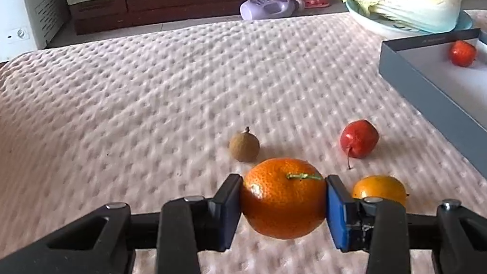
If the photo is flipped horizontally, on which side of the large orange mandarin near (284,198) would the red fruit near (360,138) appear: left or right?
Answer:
left
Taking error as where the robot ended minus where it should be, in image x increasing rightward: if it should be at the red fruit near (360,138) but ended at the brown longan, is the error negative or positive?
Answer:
negative
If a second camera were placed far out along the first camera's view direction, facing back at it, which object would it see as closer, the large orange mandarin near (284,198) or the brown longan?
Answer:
the brown longan
